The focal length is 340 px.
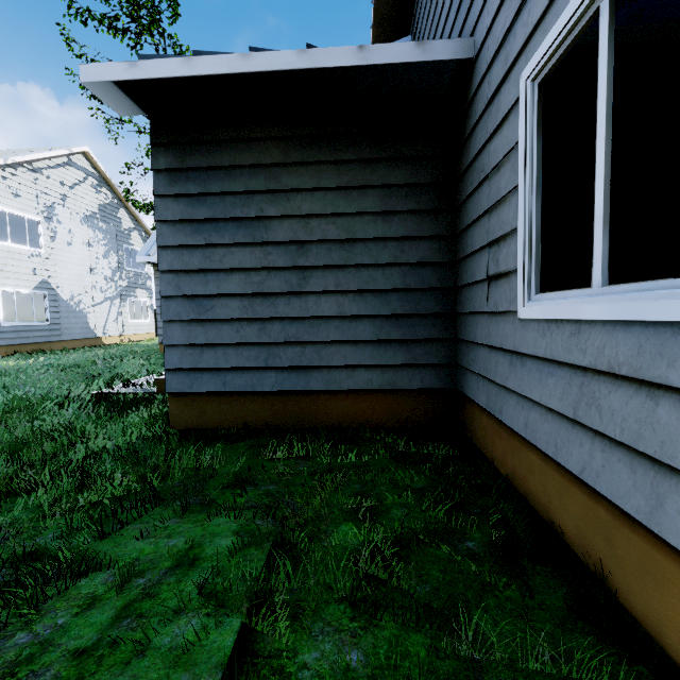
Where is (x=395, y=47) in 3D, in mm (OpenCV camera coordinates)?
(450, -2363, 2744)

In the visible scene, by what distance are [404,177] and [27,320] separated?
16635 mm

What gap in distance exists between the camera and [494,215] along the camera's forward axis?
7.87ft

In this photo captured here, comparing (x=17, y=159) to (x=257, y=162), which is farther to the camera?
(x=17, y=159)

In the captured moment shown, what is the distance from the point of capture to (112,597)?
1.49 meters

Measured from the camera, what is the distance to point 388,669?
45.9 inches

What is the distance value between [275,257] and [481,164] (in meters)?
1.97

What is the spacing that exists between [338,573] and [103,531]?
138cm

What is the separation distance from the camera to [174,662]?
120 centimetres

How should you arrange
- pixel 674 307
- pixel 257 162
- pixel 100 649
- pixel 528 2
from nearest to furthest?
pixel 674 307, pixel 100 649, pixel 528 2, pixel 257 162

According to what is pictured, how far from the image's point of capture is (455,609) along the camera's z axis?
54.8 inches

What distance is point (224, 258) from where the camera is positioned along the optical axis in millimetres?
3416

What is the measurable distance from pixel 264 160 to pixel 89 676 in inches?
142

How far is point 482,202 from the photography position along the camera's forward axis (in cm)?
259

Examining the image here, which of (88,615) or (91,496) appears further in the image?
(91,496)

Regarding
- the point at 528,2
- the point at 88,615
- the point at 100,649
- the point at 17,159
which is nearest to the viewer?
the point at 100,649

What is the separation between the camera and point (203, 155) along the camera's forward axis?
132 inches

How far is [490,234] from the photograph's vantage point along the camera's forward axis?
2.46 metres

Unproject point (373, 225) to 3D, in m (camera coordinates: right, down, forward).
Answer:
(0.33, -1.12, 3.32)

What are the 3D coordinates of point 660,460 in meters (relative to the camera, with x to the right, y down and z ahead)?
(1.06, 0.40, 1.12)

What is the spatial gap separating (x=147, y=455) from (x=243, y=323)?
1.56 meters

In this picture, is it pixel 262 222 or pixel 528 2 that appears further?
pixel 262 222

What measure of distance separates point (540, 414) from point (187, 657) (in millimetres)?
1900
